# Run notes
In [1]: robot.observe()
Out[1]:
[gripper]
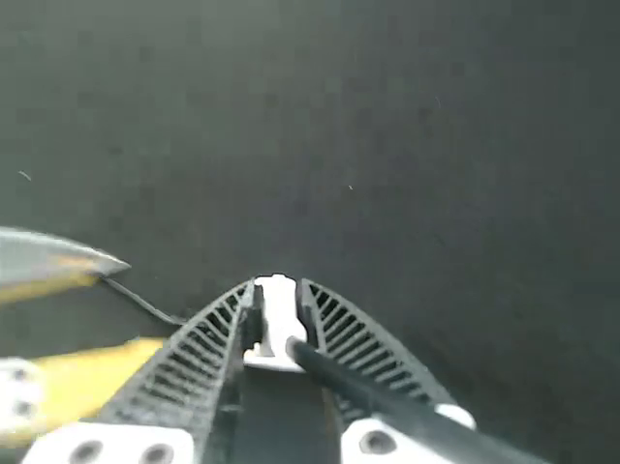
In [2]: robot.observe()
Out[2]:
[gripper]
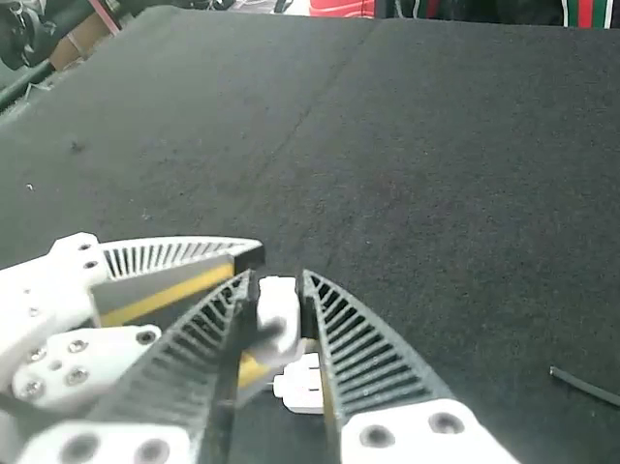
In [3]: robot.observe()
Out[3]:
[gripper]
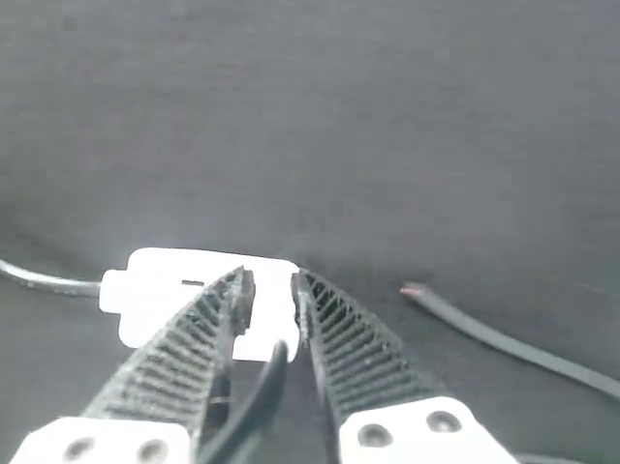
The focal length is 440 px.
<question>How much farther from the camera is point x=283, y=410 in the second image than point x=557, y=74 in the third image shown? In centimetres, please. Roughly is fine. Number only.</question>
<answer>10</answer>
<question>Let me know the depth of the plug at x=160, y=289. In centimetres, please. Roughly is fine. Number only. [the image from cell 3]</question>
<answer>15</answer>
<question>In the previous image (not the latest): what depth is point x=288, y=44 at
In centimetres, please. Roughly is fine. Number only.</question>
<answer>50</answer>
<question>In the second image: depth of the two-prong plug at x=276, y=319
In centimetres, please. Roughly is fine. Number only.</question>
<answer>12</answer>
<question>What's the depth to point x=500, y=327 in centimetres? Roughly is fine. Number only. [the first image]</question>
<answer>22</answer>
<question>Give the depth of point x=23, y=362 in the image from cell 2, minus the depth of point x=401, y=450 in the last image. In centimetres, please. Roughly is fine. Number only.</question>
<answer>6</answer>
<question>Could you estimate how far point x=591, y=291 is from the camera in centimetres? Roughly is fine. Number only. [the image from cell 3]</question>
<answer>16</answer>
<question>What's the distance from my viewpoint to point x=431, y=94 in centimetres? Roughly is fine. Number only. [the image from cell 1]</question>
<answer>29</answer>
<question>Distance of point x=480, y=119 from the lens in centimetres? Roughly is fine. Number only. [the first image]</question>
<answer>28</answer>
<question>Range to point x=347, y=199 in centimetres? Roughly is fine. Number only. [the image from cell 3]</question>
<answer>16</answer>
